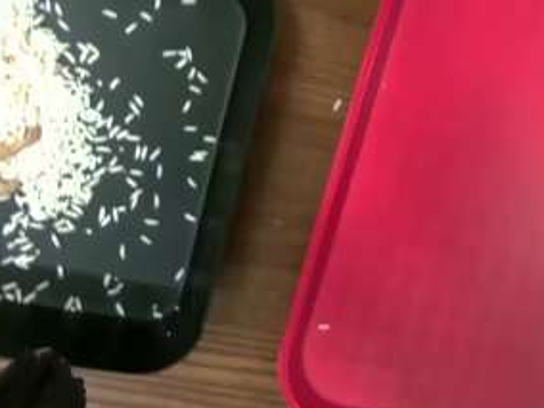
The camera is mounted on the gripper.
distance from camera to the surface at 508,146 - 33.1 centimetres
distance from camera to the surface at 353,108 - 31.1 centimetres
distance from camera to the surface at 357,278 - 33.4 centimetres
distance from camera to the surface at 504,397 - 36.1 centimetres
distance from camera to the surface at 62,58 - 29.4 centimetres
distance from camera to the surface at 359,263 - 33.3 centimetres
